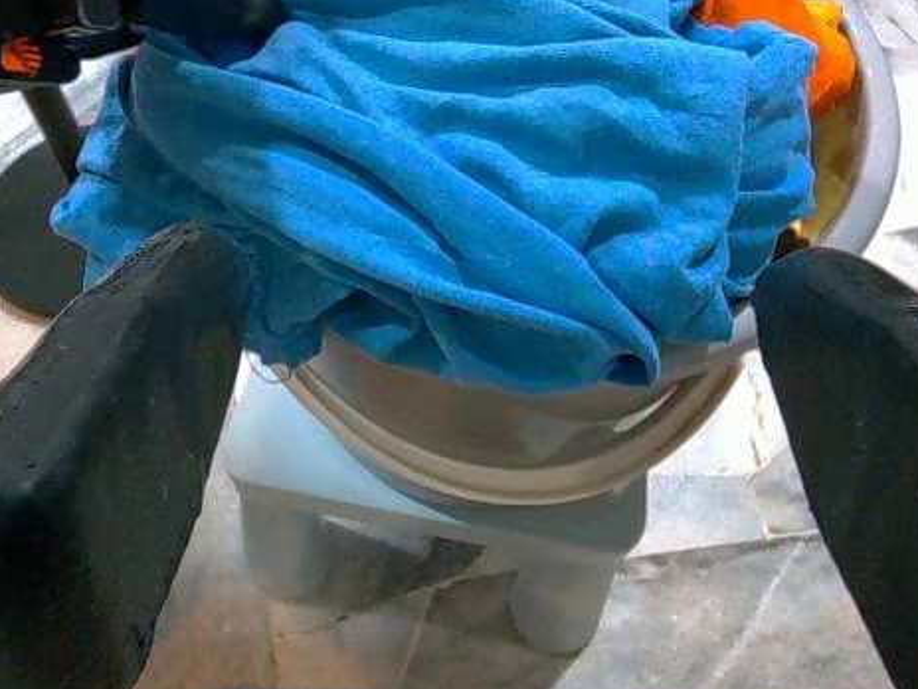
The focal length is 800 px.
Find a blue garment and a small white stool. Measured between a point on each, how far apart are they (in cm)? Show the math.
Blue garment: at (489, 167), depth ≈ 23.7 cm
Small white stool: at (295, 476), depth ≈ 55.2 cm
Difference in the image plane ≈ 21.0 cm
Depth difference = 55.2 − 23.7 = 31.5 cm
Distance = √(difference in the image plane² + depth difference²) = √(21.0² + 31.5²) = 37.9 cm
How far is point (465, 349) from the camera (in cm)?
23.9
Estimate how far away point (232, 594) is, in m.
0.774
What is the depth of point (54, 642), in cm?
6.2
